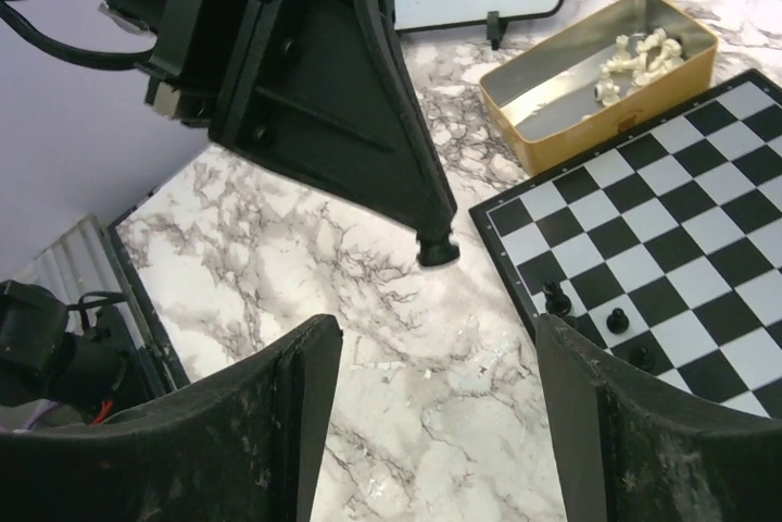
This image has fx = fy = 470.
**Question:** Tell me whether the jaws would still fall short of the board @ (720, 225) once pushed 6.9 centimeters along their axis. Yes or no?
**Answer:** yes

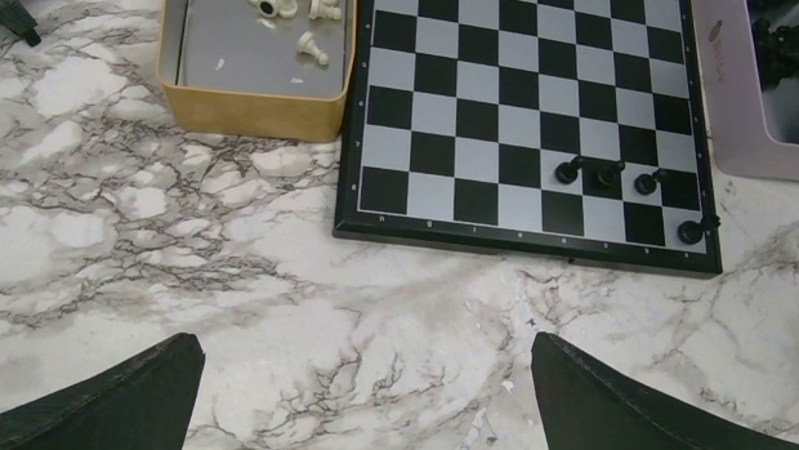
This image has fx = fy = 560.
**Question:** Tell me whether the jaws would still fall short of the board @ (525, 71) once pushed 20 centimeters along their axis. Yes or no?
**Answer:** yes

